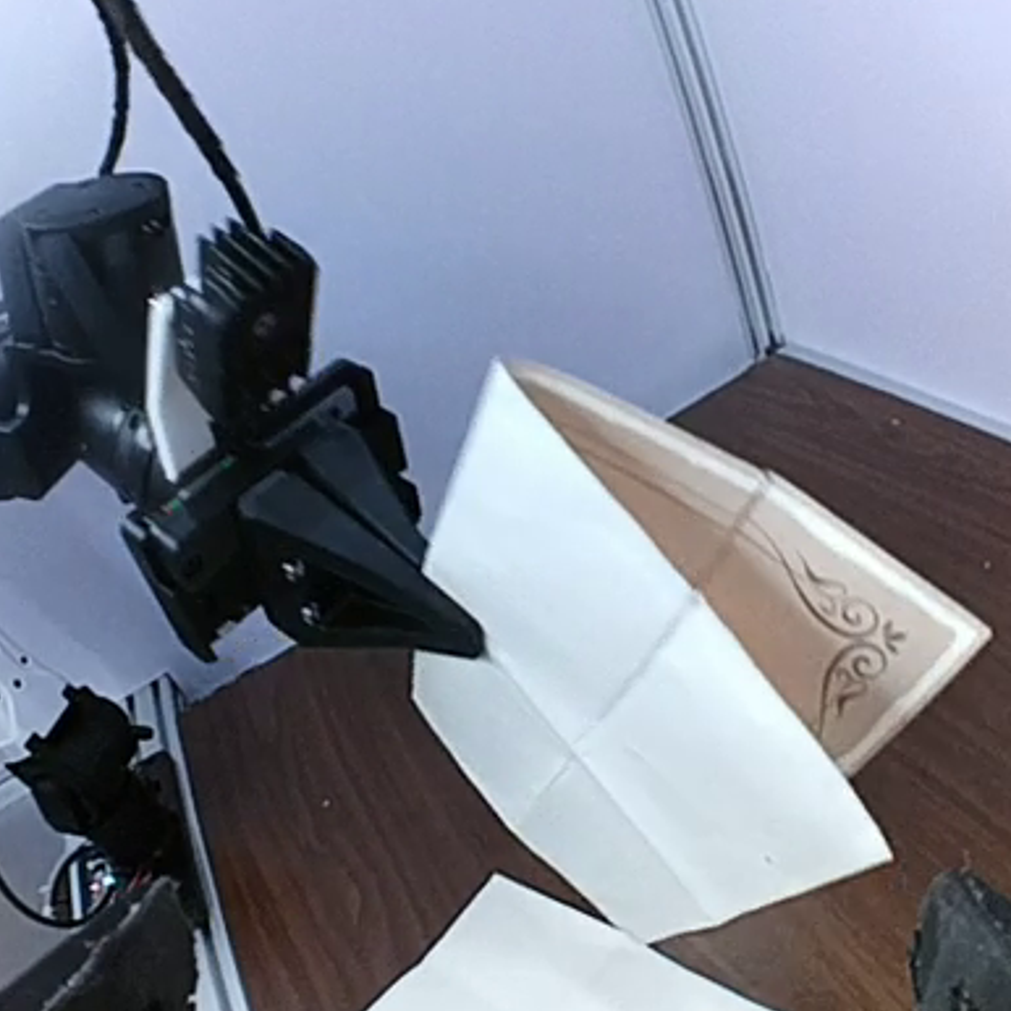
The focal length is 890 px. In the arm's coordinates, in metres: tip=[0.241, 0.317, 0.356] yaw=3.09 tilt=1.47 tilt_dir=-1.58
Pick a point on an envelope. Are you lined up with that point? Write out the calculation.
Envelope: at (705, 650)
Spot straight below the gripper: below the image
Offset right in the image ≈ 0.021 m
Offset up in the image ≈ 0.079 m
Image right, in the arm's axes = (cos(yaw), sin(yaw)) = (cos(3.09), sin(3.09)) = (-0.999, 0.052)
Image up, in the arm's axes = (-sin(yaw), cos(yaw)) = (-0.052, -0.999)
Move = offset right * image right + offset up * image up = 0.021 * (-0.999, 0.052) + 0.079 * (-0.052, -0.999) = (-0.025, -0.078) m
Target = tip + move = (0.241, 0.317) + (-0.025, -0.078) = (0.216, 0.239) m
Length of the move = sqrt((-0.025)^2 + (-0.078)^2) = 0.082 m
Lined up (within 0.02 m)? 0.082 >= 0.02, so no
